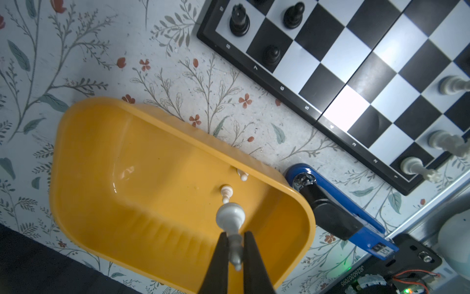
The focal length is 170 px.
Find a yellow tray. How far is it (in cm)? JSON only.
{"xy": [141, 170], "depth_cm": 21.5}
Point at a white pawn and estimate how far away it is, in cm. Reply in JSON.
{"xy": [412, 164], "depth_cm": 17.1}
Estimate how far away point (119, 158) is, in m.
0.211
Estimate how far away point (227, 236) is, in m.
0.089
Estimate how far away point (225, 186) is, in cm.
21.0
